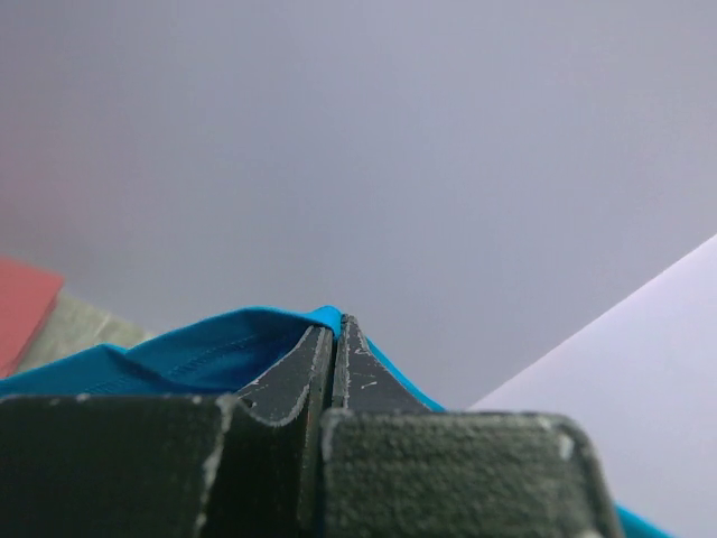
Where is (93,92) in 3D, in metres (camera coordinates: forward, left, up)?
(0.551, 0.334, 0.228)

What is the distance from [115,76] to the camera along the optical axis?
0.54 metres

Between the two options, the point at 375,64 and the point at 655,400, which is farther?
the point at 655,400

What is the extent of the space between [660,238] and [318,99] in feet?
2.30

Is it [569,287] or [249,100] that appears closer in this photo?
[249,100]

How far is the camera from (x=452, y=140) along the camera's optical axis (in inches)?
25.94

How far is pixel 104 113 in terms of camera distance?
0.57 metres

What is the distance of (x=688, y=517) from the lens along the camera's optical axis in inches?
26.98

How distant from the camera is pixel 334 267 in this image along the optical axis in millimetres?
765

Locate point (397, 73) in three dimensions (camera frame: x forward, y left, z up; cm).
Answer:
(59.2, -5.5, 26.9)

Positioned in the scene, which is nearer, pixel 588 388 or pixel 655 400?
pixel 655 400

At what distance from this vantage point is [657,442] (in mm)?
762

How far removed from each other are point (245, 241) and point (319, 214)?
12.8 centimetres

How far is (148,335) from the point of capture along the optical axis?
0.75 m

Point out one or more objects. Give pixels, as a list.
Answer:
- cloth (214, 352)

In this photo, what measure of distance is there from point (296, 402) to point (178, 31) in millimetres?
586

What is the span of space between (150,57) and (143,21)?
0.04 m

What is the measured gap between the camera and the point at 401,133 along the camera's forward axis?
642mm
